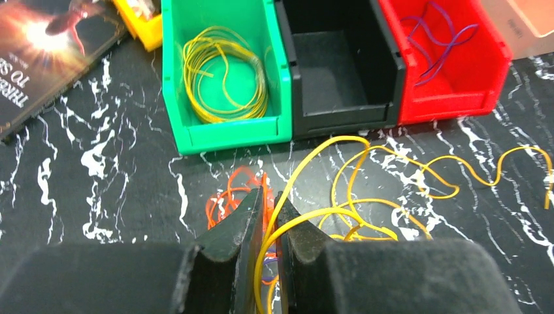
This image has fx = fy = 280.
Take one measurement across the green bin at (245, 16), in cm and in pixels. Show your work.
True size: about 12.1 cm
Opposite edges: (162, 77), (290, 75)
Size in the image = sqrt((290 - 162)^2 + (77 - 75)^2) = 128 px
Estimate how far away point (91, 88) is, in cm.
35.0
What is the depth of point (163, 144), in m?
0.327
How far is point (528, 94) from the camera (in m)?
0.376
